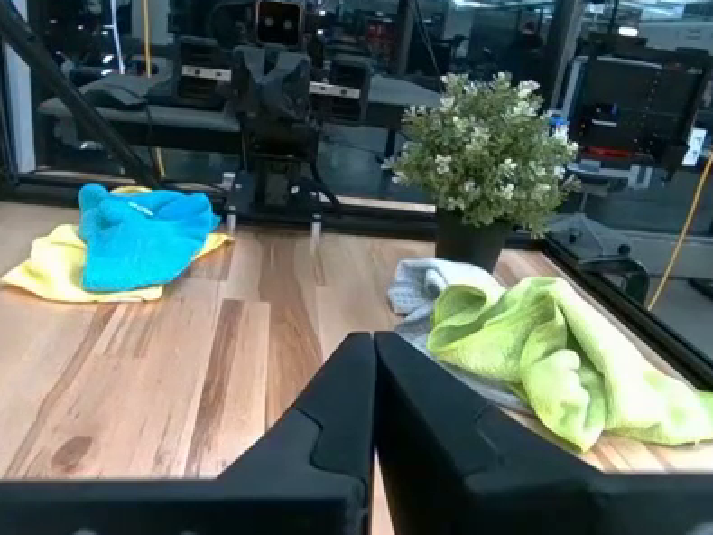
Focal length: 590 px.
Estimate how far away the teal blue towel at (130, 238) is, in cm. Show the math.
Real size ≈ 12.4 cm
Opposite edges: (82, 238), (204, 238)
Size in the image = 204 - 82 = 122 px
Distance from the camera = focal length * real size / size in the image = 590 * 12.4 / 122 = 60.0 cm
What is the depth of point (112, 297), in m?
0.514
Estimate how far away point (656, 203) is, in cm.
281.1
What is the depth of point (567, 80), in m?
2.156
